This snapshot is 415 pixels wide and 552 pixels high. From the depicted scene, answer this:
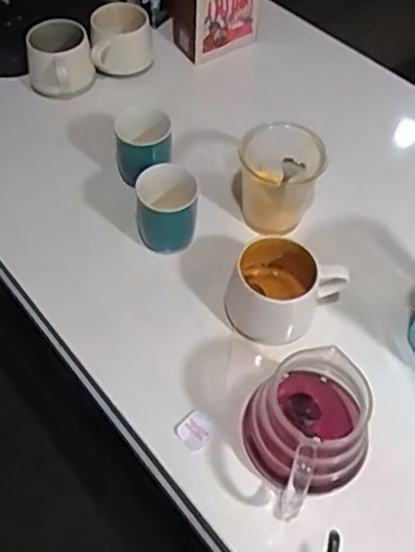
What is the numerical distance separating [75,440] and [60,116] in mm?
904

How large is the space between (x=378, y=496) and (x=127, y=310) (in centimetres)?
28.0

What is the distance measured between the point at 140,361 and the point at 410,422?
0.823ft

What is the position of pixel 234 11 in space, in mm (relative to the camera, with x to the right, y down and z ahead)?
(37, -351, 792)

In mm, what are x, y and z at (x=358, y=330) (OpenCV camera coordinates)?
(148, 52, 626)

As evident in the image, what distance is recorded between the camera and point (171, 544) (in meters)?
1.432

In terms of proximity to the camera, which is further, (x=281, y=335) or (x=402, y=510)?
(x=281, y=335)

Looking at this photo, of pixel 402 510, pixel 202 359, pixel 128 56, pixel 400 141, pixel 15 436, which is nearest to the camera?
pixel 402 510

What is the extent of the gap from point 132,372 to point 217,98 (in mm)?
443

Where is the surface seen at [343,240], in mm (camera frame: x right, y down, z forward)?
(146, -40, 678)

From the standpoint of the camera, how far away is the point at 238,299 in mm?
603

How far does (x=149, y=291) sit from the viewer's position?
63.8cm

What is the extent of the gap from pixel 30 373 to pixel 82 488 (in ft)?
0.949

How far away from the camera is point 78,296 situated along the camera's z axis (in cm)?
64.4

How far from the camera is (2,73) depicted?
2.654 ft

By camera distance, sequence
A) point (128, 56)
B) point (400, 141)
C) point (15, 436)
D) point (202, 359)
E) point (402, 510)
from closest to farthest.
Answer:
point (402, 510) → point (202, 359) → point (128, 56) → point (400, 141) → point (15, 436)

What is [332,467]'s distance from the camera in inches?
19.84

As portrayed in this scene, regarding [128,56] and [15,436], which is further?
[15,436]

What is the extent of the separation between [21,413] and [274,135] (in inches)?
42.32

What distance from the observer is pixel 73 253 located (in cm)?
68.4

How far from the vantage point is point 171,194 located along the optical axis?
65.3cm

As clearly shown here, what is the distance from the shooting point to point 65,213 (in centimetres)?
70.9
